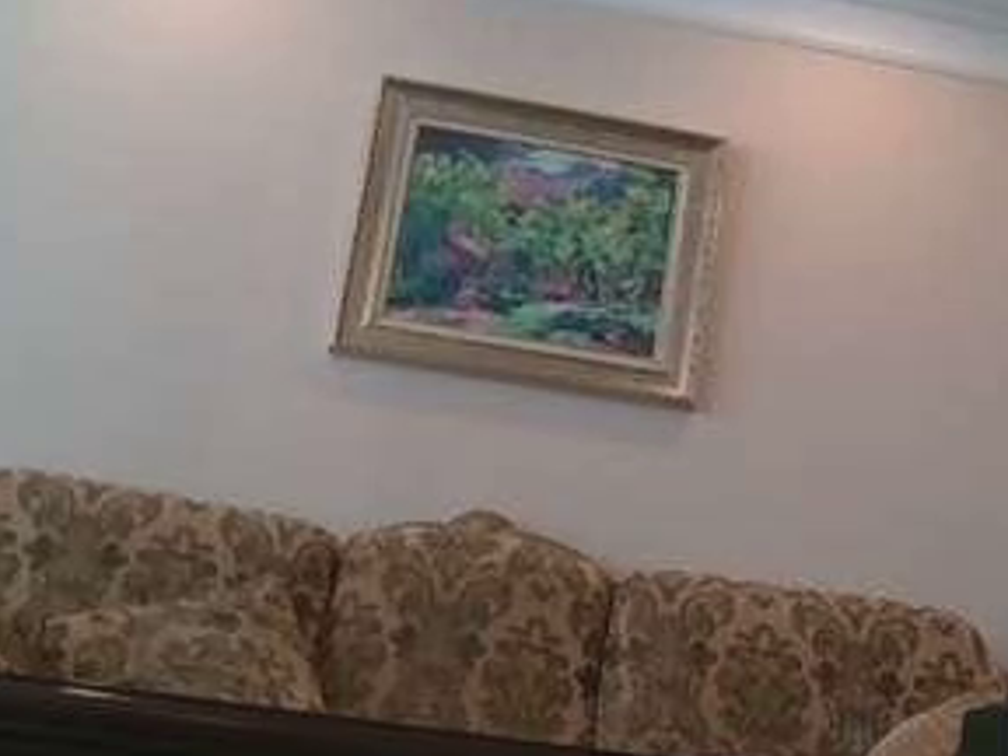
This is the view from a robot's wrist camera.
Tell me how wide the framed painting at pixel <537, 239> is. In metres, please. 0.823
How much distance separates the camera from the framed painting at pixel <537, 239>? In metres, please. 3.166
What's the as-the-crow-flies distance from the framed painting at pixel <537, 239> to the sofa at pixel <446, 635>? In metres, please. 1.016
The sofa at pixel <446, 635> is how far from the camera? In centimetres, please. 264.2
